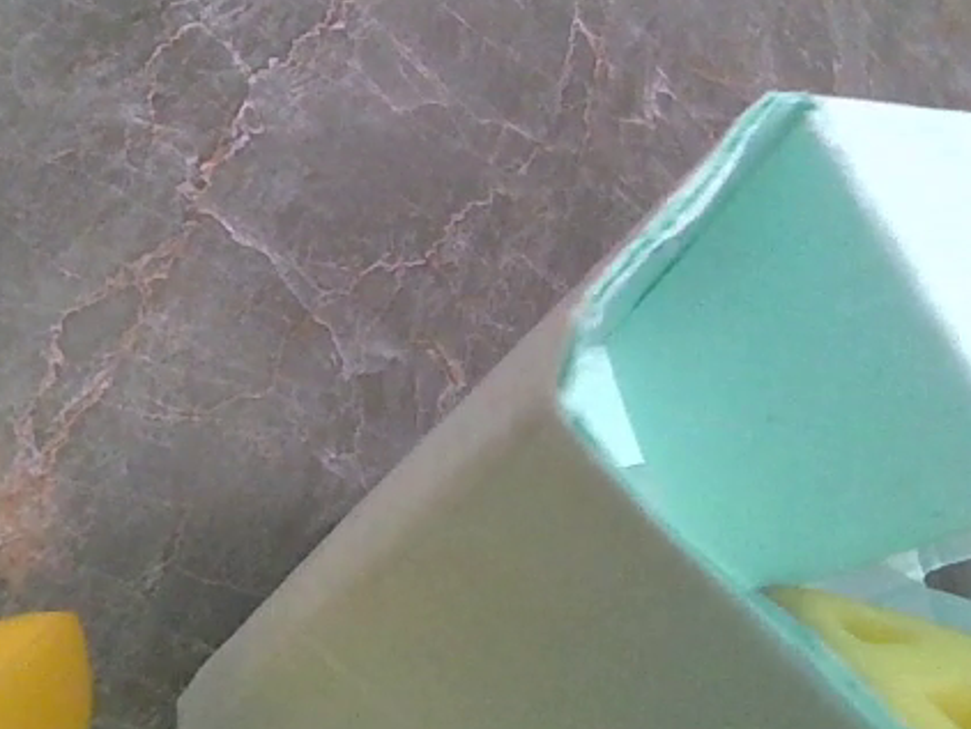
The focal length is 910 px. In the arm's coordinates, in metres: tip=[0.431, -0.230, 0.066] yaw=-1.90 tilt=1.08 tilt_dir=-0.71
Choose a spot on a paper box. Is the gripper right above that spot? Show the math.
Paper box: at (778, 502)
Going straight down, the gripper lands at: (215, 678)
Gap right in the picture: about 0.014 m
Gap up in the picture: about 0.007 m
Picture right, in the arm's axes = (cos(yaw), sin(yaw)) = (cos(-1.90), sin(-1.90)) = (-0.323, -0.946)
Picture up, in the arm's axes = (-sin(yaw), cos(yaw)) = (0.946, -0.323)
Move = gap right * picture right + gap up * picture up = 0.014 * (-0.323, -0.946) + 0.007 * (0.946, -0.323) = (0.002, -0.016) m
Target = tip + move = (0.431, -0.230) + (0.002, -0.016) = (0.433, -0.246) m
Distance to move = sqrt(0.002^2 + (-0.016)^2) = 0.016 m
Lined up (within 0.02 m)? 0.016 < 0.02, so yes
